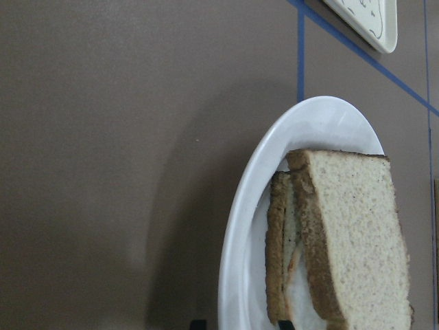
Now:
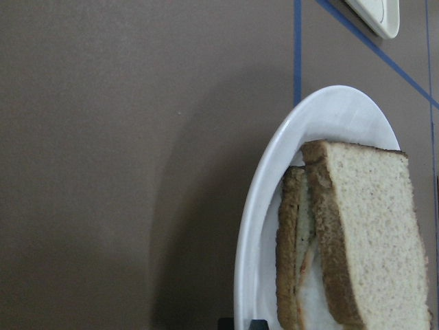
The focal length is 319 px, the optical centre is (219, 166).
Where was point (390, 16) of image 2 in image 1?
[388, 32]
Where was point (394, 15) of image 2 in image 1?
[392, 30]
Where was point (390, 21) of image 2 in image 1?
[388, 37]
